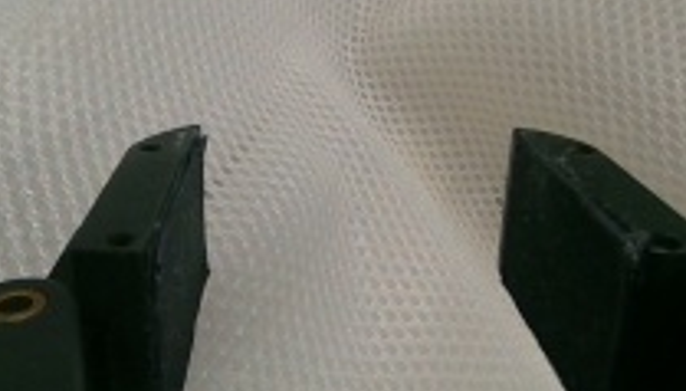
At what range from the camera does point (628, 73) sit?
0.19 metres

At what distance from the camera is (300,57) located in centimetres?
20.2

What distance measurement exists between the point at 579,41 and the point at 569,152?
107 mm

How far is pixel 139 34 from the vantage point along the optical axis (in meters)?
0.17

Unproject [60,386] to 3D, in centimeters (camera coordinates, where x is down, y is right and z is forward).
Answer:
(1.6, -2.4, 6.0)

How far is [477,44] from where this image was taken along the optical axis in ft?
0.68

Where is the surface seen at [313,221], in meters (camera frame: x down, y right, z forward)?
(0.006, -0.007, 0.172)

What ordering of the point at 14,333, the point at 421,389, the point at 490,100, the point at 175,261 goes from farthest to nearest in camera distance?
1. the point at 490,100
2. the point at 421,389
3. the point at 175,261
4. the point at 14,333

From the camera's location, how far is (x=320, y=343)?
15.6cm

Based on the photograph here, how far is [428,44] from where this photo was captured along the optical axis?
0.21 m

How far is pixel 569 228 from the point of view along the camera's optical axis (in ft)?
0.30

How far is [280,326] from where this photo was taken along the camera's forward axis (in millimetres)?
148

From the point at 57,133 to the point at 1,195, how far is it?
0.02 meters

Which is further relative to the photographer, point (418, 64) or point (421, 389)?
point (418, 64)

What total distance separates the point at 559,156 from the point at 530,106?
0.11 m

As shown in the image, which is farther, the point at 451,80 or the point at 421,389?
the point at 451,80

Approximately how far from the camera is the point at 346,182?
0.19 meters

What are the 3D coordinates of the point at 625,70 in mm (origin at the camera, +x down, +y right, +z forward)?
(-33, 73, 190)

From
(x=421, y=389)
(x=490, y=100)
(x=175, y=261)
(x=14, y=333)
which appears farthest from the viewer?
(x=490, y=100)

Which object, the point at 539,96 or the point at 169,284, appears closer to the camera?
the point at 169,284

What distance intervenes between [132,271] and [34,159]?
0.07 metres

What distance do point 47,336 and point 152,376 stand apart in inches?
0.58

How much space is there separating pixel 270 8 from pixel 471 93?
0.06 metres
